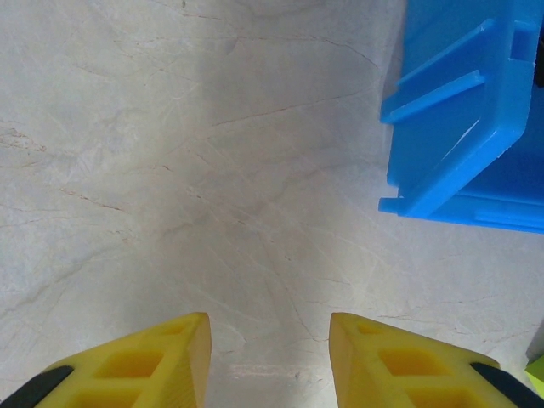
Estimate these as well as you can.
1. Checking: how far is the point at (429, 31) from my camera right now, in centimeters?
Close to 18.7 cm.
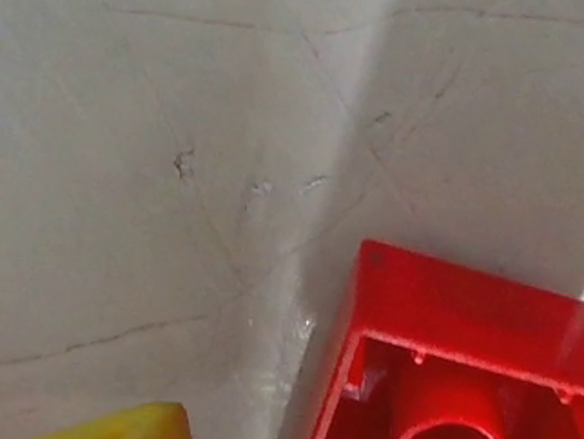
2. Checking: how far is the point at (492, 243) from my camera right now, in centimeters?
Close to 9.1 cm.
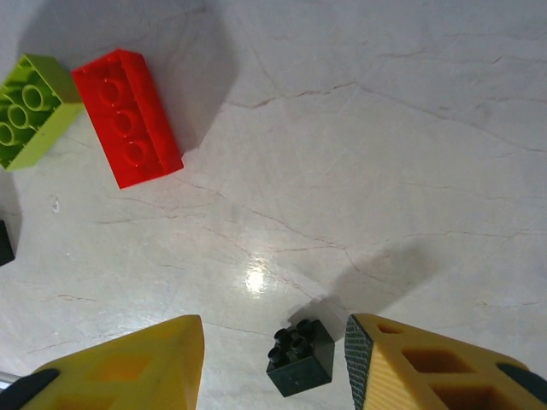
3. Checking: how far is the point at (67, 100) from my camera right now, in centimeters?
Close to 17.8 cm.
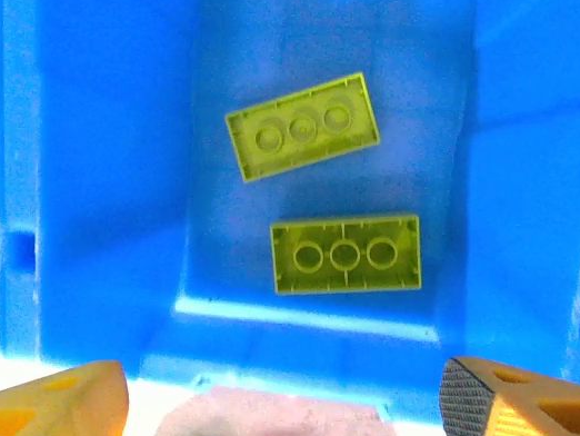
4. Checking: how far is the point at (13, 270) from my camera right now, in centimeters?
Close to 11.4 cm.
